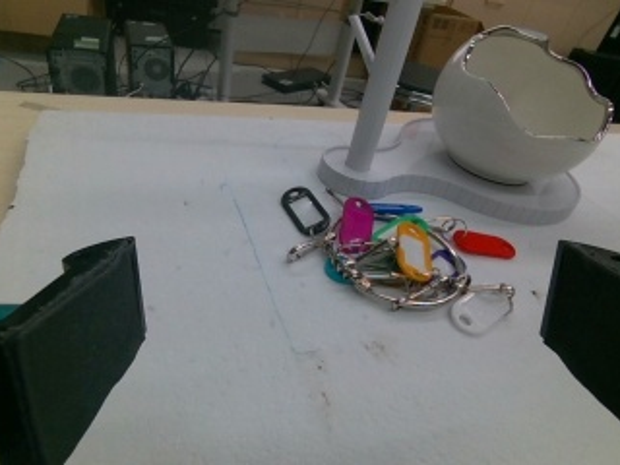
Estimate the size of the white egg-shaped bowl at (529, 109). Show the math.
True size ~ 12.7 cm
Opposite edges: (456, 52), (571, 167)
Size in the image = sqrt((571 - 456)**2 + (167 - 52)**2) = 163 px
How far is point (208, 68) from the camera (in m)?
2.26
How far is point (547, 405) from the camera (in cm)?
20.5
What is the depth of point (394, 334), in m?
0.22
